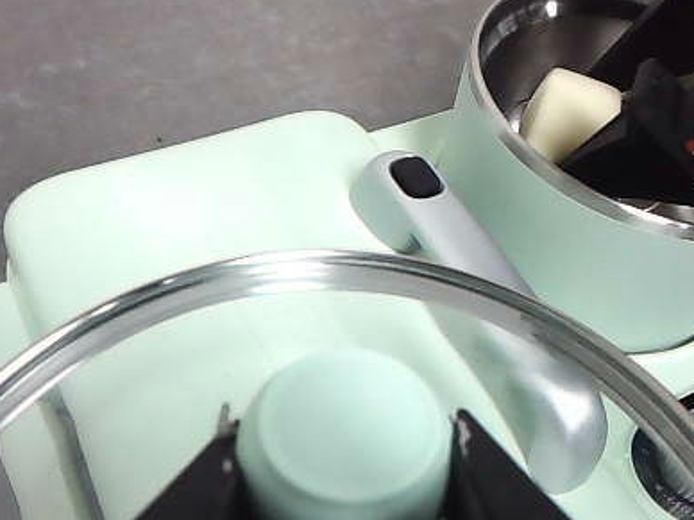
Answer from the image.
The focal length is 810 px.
Q: What distance separates the pot at (603, 267) from pixel (528, 47)? Answer in mm. Just the number.
A: 120
Q: How far away does the pot at (603, 267) sit from the point where this was shot? Answer in mm. Just the number.
A: 316
Q: Estimate the distance that separates pixel (67, 402) and pixel (4, 74). Answer in mm. Just the number.
A: 282
Q: Which would the camera see as farther away: pixel (224, 456) or pixel (519, 13)?
A: pixel (519, 13)
